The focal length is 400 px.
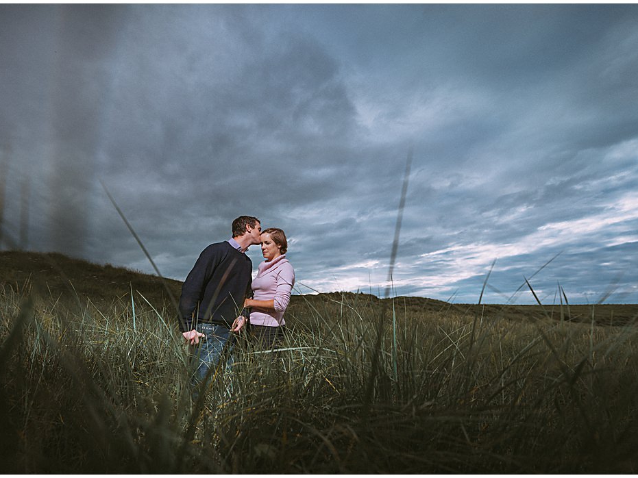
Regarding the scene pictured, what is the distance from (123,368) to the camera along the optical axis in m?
2.74

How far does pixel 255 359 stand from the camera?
2466mm

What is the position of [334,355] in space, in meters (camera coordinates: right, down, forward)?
(0.08, 0.64, 2.15)

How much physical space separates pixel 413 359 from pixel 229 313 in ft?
6.24

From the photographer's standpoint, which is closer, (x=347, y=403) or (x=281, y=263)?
(x=347, y=403)

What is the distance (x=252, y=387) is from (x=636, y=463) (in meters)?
1.47

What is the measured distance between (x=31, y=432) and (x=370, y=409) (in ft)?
4.14

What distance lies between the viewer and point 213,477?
0.95 metres

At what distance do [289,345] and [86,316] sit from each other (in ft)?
8.16

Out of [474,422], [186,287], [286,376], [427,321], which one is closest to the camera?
[474,422]

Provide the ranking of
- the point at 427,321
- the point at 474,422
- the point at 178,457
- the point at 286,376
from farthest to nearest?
the point at 427,321, the point at 286,376, the point at 474,422, the point at 178,457

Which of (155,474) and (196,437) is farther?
(196,437)

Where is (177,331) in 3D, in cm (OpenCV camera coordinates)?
(-130, 85, 363)

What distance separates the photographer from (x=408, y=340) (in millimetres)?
2148

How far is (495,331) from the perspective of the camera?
265 cm

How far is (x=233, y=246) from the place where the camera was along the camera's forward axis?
348 cm

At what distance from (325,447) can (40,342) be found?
7.26 ft

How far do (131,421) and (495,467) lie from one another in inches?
51.8

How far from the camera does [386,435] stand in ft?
3.90

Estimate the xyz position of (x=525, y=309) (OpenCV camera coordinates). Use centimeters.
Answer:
(99, 34, 189)

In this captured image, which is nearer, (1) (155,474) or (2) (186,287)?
(1) (155,474)

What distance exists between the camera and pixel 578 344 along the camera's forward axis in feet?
14.8

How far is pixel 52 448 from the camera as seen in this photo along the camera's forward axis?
145 cm
